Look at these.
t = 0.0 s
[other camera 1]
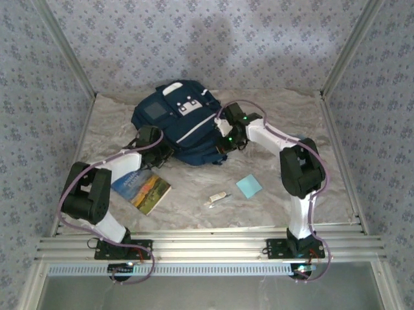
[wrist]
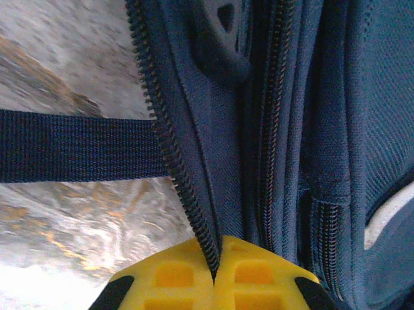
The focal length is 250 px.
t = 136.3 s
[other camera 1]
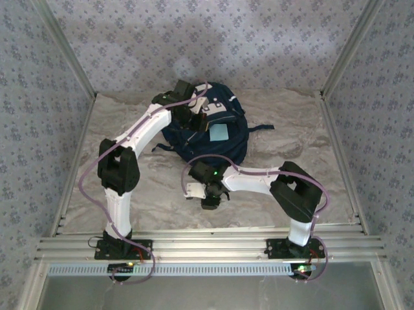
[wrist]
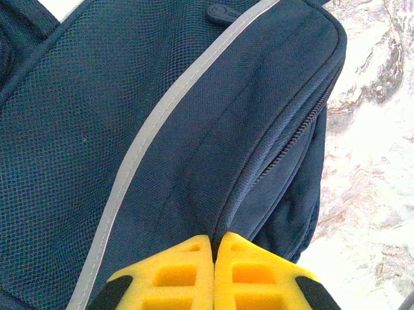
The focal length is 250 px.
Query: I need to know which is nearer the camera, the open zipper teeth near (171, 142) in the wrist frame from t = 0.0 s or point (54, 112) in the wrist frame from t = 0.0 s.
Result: the open zipper teeth near (171, 142) in the wrist frame from t = 0.0 s
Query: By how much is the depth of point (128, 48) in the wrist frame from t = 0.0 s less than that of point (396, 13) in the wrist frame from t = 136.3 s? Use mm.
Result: 279 mm
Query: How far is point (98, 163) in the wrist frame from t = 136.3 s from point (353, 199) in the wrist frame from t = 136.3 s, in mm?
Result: 337 mm
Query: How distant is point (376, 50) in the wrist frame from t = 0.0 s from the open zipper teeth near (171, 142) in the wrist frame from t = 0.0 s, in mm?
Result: 93 mm
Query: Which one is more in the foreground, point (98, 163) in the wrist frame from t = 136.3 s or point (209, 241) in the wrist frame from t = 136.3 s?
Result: point (209, 241) in the wrist frame from t = 136.3 s
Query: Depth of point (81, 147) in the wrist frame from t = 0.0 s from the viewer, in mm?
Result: 100 mm
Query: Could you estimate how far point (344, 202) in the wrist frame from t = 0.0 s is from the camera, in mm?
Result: 107 mm
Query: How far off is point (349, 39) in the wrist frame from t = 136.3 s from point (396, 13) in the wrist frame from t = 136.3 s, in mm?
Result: 116 mm
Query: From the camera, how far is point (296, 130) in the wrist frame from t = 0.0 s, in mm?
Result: 96 mm
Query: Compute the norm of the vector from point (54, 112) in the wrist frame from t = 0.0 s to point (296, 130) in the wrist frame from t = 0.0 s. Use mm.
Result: 91 mm
